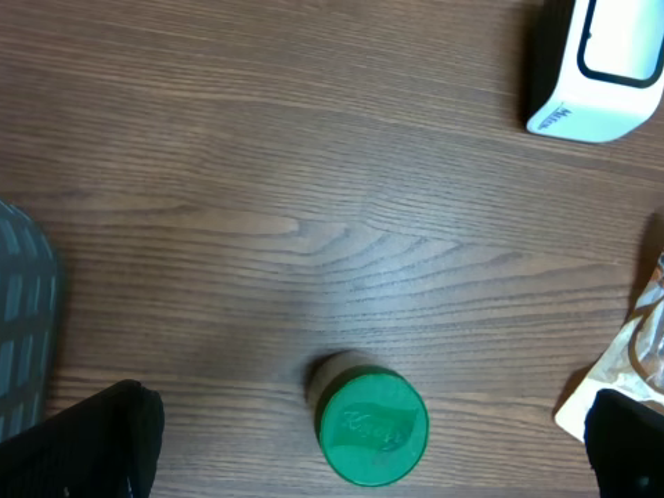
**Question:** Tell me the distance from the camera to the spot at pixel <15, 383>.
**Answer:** Depth: 25.2 cm.

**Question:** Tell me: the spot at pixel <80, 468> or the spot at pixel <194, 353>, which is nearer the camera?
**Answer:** The spot at pixel <80, 468>, it seems.

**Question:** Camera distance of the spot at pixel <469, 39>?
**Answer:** Estimated at 37.7 cm.

